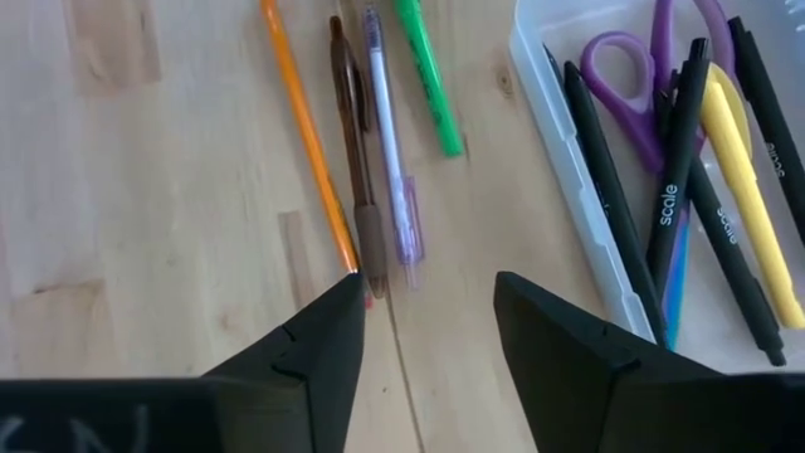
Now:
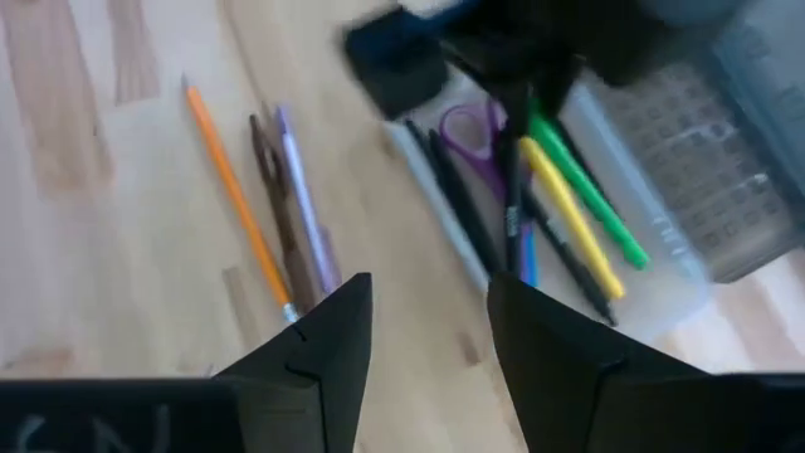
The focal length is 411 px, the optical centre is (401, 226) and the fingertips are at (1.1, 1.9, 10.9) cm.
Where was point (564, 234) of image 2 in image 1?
[736, 232]
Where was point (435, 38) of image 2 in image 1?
out of view
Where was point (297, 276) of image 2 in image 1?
[368, 237]
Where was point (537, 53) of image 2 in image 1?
out of view
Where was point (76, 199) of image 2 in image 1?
[116, 102]
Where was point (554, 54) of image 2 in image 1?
out of view
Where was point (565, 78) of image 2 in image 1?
out of view
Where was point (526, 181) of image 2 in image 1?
[697, 154]
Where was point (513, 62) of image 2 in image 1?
out of view
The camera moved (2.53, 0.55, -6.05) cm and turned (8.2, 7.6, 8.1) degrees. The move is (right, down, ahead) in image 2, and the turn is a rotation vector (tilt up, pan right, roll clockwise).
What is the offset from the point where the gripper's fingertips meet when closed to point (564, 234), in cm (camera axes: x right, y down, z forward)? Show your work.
In image 1: (736, 232)
Lens distortion: small
With the camera's turn undone = (736, 232) rotated by (-8.2, -7.6, -8.1) degrees = (657, 248)
Parallax in x = 657 − 564 = 93 px
Pixels from centre = 657 − 401 = 256 px
Depth = (focal length × move right − pixels from centre × move ahead) / parallax = (411 × 2.53 − 256 × (-6.05)) / 93 = (1039.83 − (-1548.8)) / 93 = 2588.63 / 93 = 27.8 cm
Right of the camera = (x − centre x) × depth / focal length = (564 − 401) × 27.8 / 411 = 11.0 cm
Down from the camera = (y − centre y) × depth / focal length = (234 − 226) × 27.8 / 411 = 0.5 cm
From the fingertips = (right, down, depth) − fingertips = (11.0, 0.5, 27.8) − (1.1, 1.9, 10.9) = (9.9, -1.4, 16.9) cm
Between the fingers? no
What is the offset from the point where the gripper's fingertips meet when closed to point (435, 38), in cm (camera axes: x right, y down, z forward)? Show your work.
In image 1: out of view, so can't triangulate
Depth ≈ 15.4 cm
Right of the camera = (x − centre x) × depth / focal length = (435 − 401) × 15.4 / 411 = 1.3 cm
Down from the camera = (y − centre y) × depth / focal length = (38 − 226) × 15.4 / 411 = -7.0 cm
From the fingertips = (right, down, depth) − fingertips = (1.3, -7.0, 15.4) − (1.1, 1.9, 10.9) = (0.2, -8.9, 4.5) cm
Between the fingers? no
